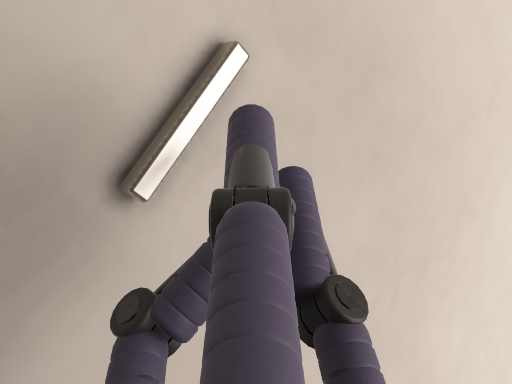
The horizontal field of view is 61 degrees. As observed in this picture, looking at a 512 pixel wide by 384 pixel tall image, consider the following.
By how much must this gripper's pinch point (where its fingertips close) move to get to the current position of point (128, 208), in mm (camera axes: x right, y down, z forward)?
(-49, 8, 35)

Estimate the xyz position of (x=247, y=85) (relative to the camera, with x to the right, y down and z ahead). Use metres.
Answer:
(-0.004, -0.047, 0.192)

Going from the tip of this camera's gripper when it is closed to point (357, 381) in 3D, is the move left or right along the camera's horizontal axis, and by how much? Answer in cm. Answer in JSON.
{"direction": "right", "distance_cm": 2.3}

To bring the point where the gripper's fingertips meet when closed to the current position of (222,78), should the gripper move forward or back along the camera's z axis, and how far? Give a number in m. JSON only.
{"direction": "forward", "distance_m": 0.039}

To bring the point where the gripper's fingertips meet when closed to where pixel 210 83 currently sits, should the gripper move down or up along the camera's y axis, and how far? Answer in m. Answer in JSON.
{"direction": "up", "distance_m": 0.040}

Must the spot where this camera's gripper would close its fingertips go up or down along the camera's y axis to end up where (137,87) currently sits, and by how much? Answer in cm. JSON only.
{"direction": "up", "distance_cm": 3.7}

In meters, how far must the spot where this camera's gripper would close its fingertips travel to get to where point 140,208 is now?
0.060

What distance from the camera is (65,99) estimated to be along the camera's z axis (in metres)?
0.147

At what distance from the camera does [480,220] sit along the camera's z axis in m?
0.369

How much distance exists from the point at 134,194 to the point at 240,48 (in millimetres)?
72

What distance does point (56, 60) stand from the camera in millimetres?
143

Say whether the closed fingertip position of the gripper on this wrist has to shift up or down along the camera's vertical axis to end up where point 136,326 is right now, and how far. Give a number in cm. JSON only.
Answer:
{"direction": "down", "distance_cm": 3.5}

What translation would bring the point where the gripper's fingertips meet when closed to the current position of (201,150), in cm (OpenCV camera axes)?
(-2.2, -1.6, 5.1)

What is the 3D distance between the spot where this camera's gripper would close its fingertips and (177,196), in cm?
5.8

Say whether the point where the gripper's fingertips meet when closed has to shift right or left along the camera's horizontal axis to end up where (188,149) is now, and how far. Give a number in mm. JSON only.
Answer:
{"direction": "left", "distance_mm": 27}

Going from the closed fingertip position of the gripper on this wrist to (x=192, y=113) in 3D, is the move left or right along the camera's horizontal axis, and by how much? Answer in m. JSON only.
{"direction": "left", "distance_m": 0.023}

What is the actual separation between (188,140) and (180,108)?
1.3 centimetres

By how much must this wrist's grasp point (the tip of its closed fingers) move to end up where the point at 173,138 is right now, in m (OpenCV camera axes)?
(-0.030, -0.018, 0.031)

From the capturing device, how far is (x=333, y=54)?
22.2 centimetres
